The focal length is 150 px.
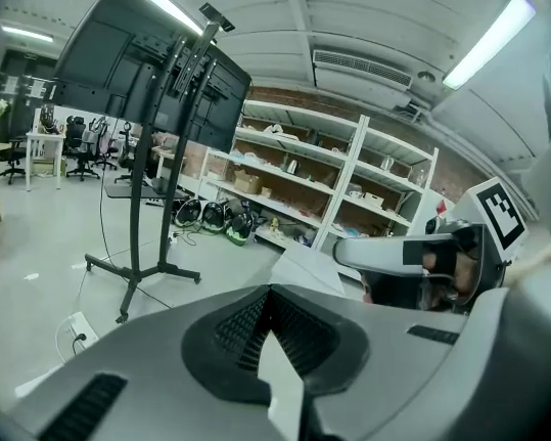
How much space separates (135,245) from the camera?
702 mm

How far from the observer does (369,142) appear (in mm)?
1892

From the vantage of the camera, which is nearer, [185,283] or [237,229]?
[185,283]

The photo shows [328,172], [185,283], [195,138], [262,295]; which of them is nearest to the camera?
[262,295]

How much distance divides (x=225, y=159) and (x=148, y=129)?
8.035 feet

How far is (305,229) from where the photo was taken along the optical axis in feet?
8.443

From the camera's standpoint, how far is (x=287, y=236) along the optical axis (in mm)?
2290

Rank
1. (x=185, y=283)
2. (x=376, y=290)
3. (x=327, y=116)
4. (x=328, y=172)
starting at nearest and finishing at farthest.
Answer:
(x=376, y=290)
(x=185, y=283)
(x=327, y=116)
(x=328, y=172)

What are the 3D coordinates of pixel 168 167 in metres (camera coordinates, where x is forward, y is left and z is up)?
(3.159, 2.597, 1.284)

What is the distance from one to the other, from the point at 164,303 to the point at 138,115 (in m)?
1.107

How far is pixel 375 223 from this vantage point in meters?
2.289

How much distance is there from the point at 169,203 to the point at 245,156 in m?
1.515

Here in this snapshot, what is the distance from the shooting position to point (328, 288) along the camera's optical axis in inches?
38.52

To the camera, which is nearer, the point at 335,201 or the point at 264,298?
the point at 264,298

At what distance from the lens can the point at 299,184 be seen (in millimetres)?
2533

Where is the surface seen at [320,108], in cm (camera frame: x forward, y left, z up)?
(224.6, -78.7, 188.3)

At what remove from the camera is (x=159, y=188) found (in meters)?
0.848

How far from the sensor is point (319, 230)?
75.13 inches

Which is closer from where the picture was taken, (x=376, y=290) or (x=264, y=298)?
(x=264, y=298)

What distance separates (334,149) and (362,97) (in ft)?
3.807

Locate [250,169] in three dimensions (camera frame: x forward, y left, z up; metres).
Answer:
(2.716, 0.443, 0.935)

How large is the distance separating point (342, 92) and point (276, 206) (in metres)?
2.096

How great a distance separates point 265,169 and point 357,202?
1215mm
